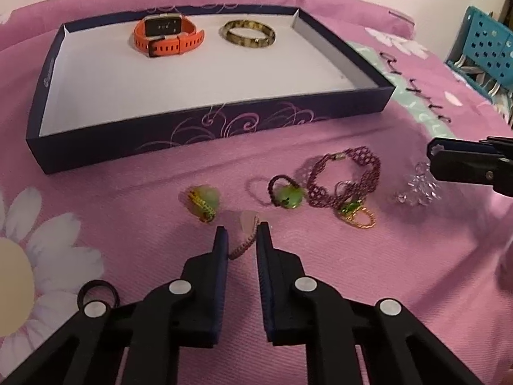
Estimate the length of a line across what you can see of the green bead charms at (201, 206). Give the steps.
Actual size ≈ 2.0 cm
Edges: (201, 221), (203, 185)
Size in the image = √((203 - 201)² + (221 - 185)²) = 36 px
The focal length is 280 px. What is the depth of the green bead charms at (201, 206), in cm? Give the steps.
Distance = focal length · actual size / size in the image = 280 · 2.0 / 36 = 15.6 cm
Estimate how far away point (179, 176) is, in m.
0.163
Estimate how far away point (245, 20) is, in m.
0.309
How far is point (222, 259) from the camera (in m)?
0.097
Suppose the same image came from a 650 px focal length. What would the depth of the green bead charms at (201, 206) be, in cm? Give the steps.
Distance = focal length · actual size / size in the image = 650 · 2.0 / 36 = 36.1 cm
